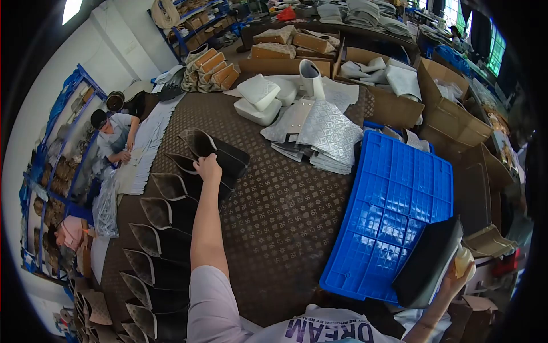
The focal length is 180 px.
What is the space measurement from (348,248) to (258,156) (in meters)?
0.572

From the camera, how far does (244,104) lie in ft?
3.004

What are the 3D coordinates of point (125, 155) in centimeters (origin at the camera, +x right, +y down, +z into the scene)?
(-120.3, -18.0, 108.7)

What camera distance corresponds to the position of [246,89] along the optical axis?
875 mm

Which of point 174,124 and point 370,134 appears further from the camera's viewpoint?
point 174,124

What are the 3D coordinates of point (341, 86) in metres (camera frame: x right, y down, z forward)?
(0.449, -0.568, 0.928)

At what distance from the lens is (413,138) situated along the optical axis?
3.177 feet

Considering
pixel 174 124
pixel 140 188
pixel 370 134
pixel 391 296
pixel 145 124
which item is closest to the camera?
pixel 391 296

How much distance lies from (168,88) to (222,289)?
156.2 cm

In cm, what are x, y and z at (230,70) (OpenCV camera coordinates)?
(-29.8, -81.4, 114.4)

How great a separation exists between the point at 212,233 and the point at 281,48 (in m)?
1.275

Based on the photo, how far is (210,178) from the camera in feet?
1.661

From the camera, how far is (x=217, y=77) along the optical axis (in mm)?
1072

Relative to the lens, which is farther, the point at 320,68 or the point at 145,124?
the point at 145,124

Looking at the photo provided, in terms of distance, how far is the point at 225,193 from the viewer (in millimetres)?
785

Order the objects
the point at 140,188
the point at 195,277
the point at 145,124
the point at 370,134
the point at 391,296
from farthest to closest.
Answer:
the point at 145,124 > the point at 140,188 > the point at 370,134 > the point at 391,296 > the point at 195,277

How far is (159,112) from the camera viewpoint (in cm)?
129.3

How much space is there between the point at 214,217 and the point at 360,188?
1.755 feet

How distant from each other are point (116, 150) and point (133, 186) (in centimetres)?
62.0

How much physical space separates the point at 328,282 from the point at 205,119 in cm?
112.8

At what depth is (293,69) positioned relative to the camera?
1028 mm

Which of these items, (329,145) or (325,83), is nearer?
(329,145)

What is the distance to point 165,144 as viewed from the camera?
1.063m
